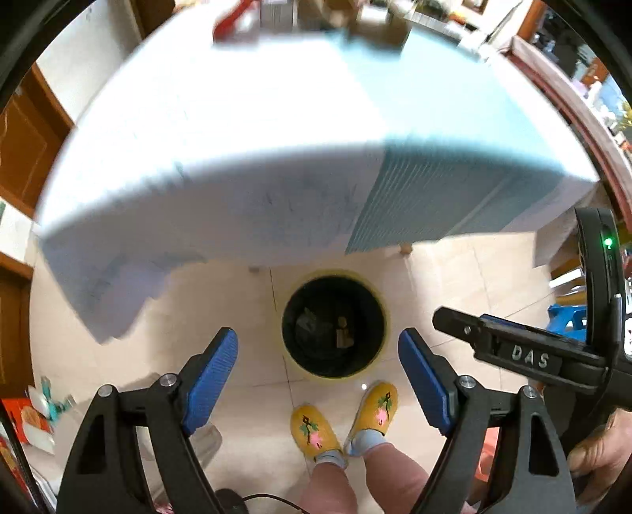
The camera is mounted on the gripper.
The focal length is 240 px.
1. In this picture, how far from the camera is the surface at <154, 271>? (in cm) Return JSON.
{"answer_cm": 20.4}
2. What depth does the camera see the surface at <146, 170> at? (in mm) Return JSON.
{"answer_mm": 93}
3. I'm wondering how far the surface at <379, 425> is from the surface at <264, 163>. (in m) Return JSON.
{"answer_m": 0.713}
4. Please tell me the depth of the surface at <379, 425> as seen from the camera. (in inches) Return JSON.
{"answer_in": 22.5}
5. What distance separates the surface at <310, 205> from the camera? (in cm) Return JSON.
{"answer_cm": 14.8}
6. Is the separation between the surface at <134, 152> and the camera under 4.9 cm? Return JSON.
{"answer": false}
